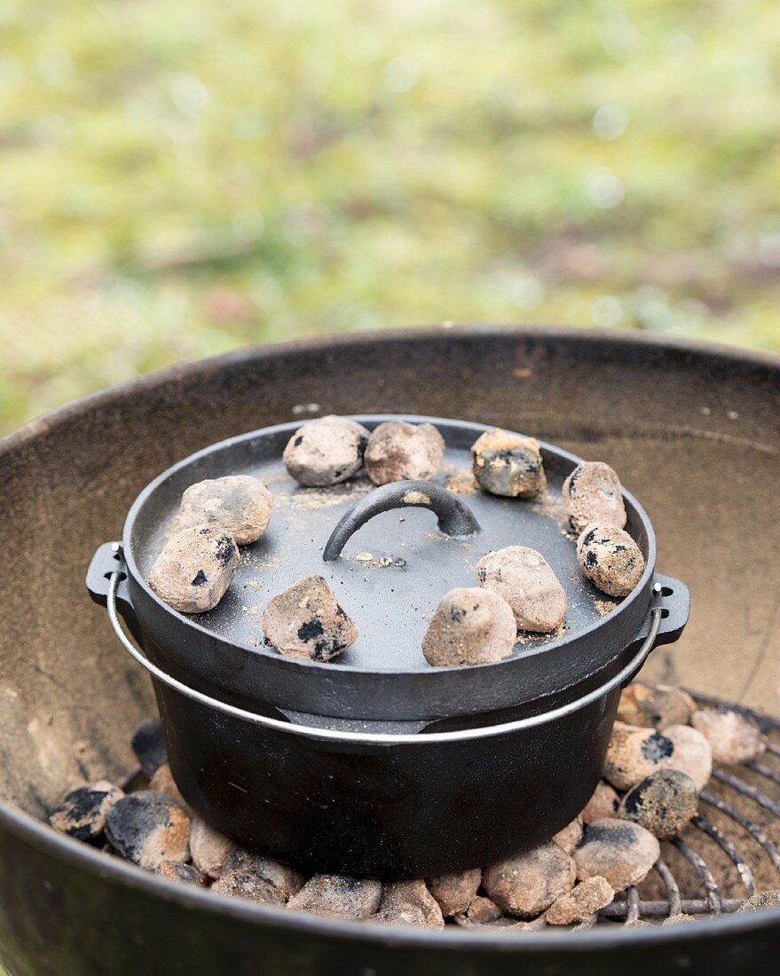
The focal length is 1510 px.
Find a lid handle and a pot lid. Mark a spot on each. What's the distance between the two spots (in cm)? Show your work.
Lid handle: pixel (405, 499), depth ≈ 82.6 cm
Pot lid: pixel (378, 578), depth ≈ 83.8 cm
Difference across the image ≈ 4.7 cm
Depth difference = 83.8 − 82.6 = 1.2 cm
Straight-line distance = √(difference across the image² + depth difference²) = √(4.7² + 1.2²) = 4.9 cm
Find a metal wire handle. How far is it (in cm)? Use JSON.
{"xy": [382, 738], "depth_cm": 74.5}
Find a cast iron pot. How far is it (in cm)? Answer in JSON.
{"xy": [380, 699], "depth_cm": 75.8}
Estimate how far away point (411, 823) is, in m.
0.81
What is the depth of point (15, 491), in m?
1.01
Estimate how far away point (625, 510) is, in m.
0.90
